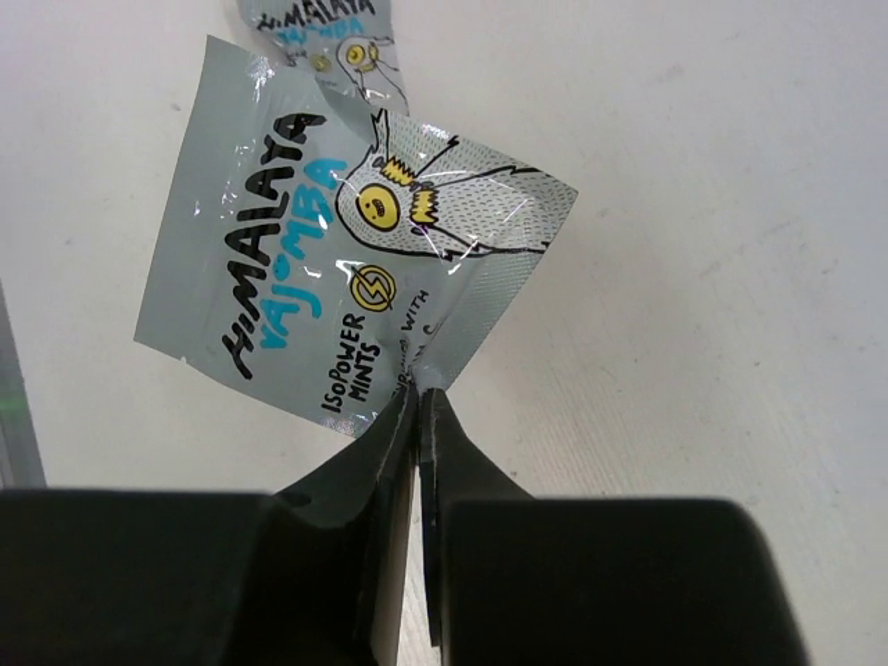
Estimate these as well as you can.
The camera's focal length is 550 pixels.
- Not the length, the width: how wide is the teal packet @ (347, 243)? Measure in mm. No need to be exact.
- 97mm
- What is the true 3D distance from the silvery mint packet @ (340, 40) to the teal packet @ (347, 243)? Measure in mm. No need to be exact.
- 240mm
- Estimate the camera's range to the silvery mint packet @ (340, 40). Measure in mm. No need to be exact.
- 320mm
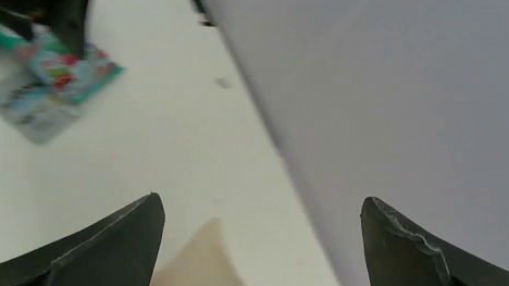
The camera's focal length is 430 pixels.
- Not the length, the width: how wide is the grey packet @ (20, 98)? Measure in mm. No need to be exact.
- 108mm
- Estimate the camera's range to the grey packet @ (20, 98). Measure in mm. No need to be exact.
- 602mm
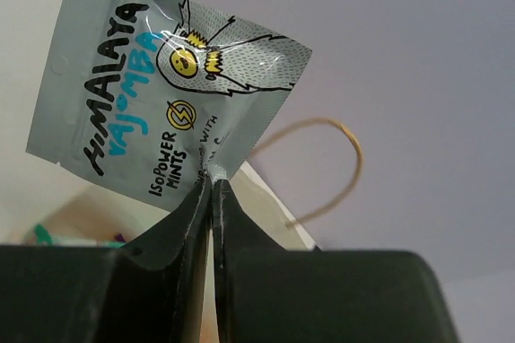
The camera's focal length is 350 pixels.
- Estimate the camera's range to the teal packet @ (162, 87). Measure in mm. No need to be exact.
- 141mm
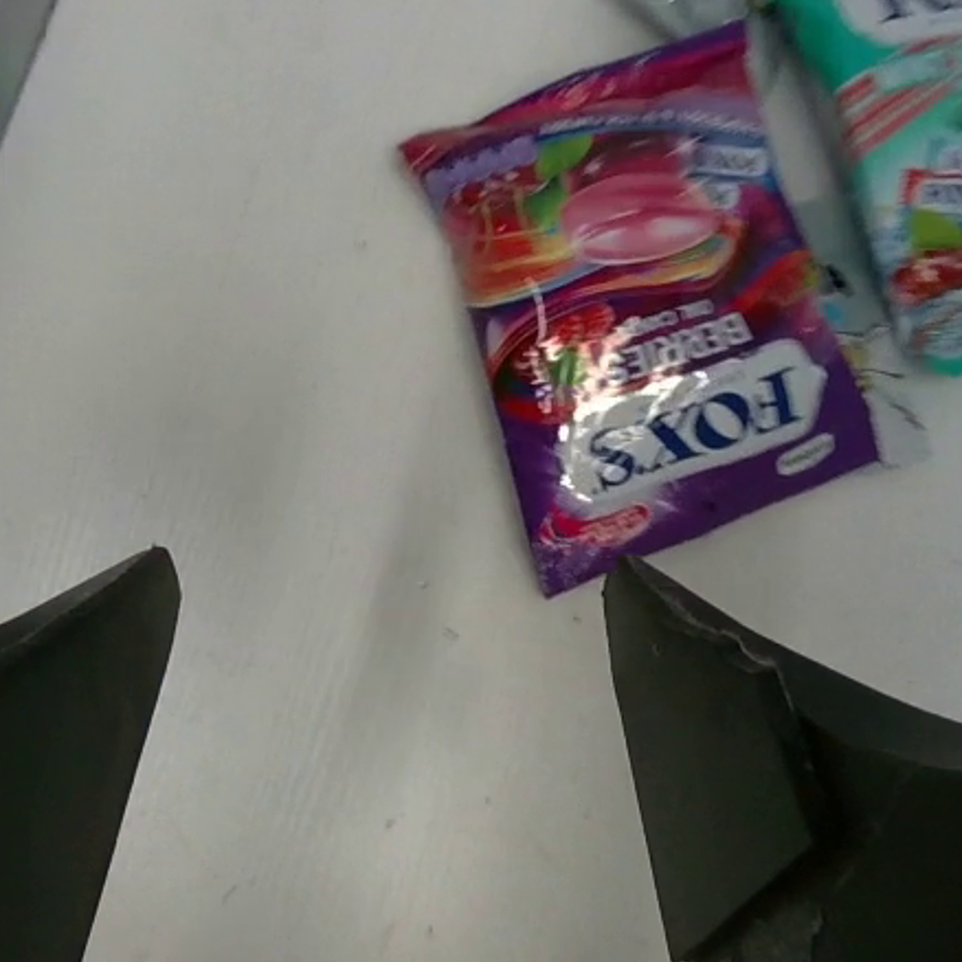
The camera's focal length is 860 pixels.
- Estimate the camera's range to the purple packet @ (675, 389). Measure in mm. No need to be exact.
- 287mm
